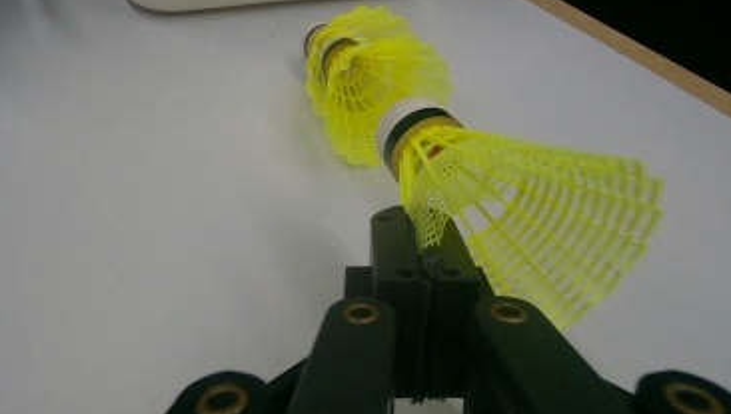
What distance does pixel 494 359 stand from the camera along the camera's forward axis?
0.062 m

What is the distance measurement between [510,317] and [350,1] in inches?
13.36

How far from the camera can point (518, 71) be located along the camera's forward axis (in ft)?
1.041

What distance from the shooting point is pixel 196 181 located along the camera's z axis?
7.91 inches

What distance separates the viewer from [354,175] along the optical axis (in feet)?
0.717

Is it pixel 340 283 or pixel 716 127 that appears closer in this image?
pixel 340 283

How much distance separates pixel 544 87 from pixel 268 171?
20.9 cm

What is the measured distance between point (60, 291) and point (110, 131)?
91mm

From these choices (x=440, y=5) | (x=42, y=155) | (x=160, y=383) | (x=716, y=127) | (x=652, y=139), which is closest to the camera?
(x=160, y=383)

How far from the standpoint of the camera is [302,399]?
0.174 ft

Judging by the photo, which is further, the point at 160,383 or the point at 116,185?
the point at 116,185

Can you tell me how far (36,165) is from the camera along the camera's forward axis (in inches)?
7.64

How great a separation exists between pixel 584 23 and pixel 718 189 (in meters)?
0.261

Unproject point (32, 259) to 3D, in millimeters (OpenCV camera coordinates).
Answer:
(-125, 20, 163)

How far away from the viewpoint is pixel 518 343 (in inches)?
2.48

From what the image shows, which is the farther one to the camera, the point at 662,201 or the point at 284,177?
the point at 662,201

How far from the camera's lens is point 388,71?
0.767 feet

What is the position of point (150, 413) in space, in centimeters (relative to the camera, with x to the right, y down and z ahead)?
(-6.7, 6.4, 13.5)

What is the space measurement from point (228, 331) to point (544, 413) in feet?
0.420

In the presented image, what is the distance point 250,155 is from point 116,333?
0.101 meters

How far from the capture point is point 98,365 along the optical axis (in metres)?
0.141

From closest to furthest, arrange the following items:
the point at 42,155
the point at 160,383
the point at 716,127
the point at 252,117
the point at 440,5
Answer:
the point at 160,383
the point at 42,155
the point at 252,117
the point at 716,127
the point at 440,5

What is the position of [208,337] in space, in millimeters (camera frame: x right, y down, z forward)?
(-55, 46, 153)
